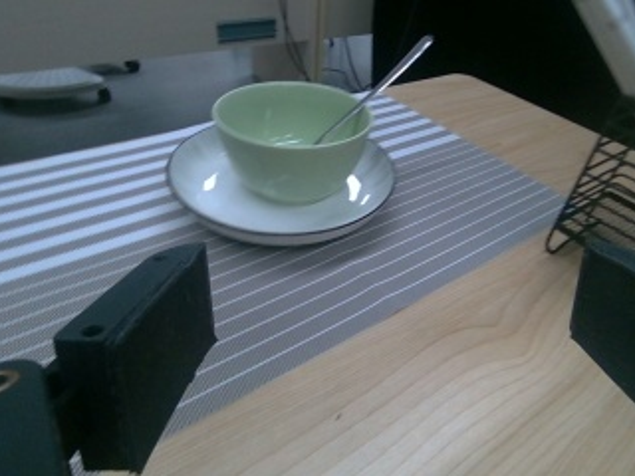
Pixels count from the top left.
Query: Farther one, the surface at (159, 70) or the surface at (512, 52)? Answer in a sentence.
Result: I think the surface at (159, 70).
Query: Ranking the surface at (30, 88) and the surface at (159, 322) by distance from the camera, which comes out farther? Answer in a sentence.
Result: It would be the surface at (30, 88).
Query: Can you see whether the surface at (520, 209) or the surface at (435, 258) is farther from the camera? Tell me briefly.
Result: The surface at (520, 209), I'd say.
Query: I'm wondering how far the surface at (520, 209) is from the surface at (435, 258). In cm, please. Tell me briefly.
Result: Estimated: 11.5 cm.
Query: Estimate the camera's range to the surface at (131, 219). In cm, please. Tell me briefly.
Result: Around 33.8 cm.
